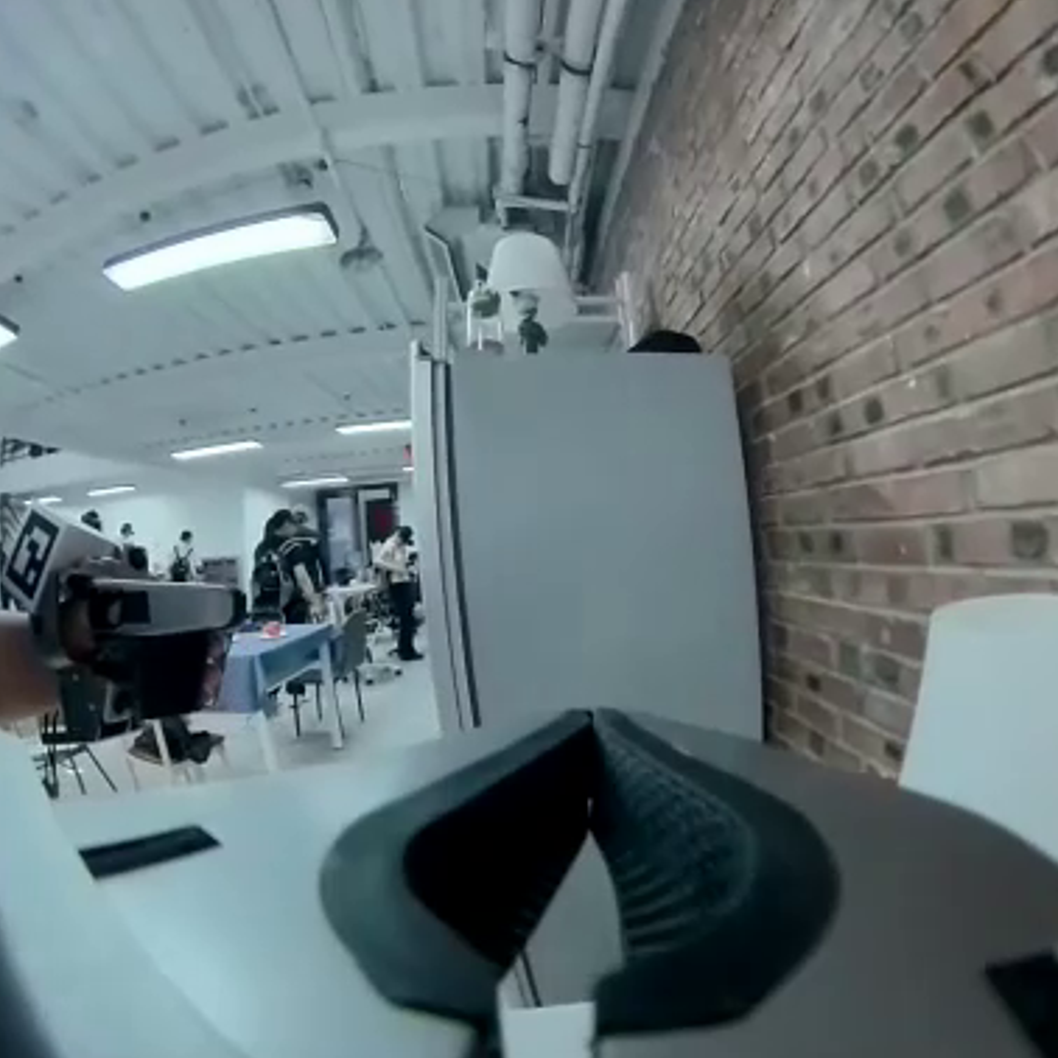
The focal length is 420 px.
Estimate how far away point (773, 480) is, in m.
0.74
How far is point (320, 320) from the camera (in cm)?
271.3
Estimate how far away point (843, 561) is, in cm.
57.5
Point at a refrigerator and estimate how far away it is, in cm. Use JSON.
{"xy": [577, 485], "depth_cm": 66.8}
